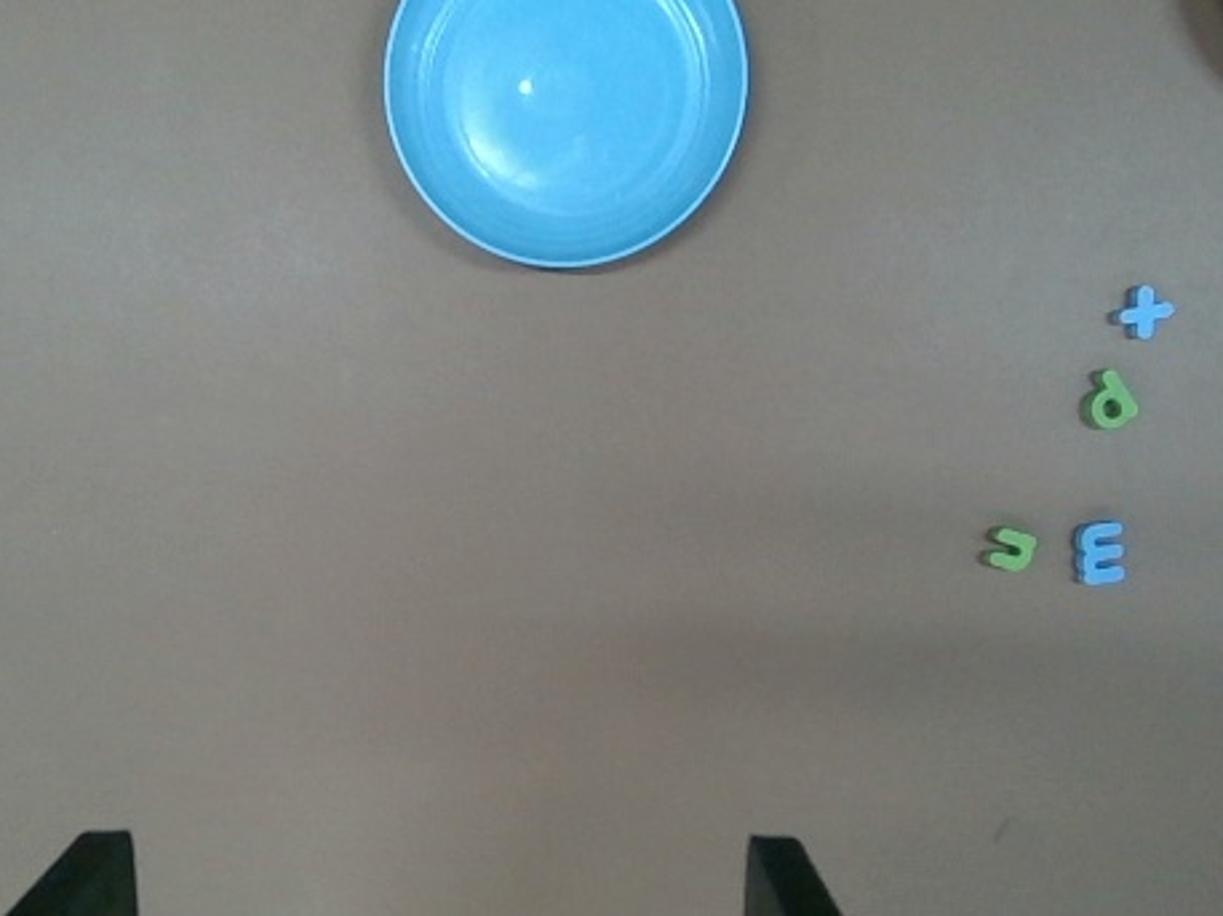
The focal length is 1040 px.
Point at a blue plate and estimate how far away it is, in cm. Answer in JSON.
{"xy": [564, 62], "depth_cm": 58.3}
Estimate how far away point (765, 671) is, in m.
0.64
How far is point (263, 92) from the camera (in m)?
0.60
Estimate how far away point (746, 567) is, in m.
0.63
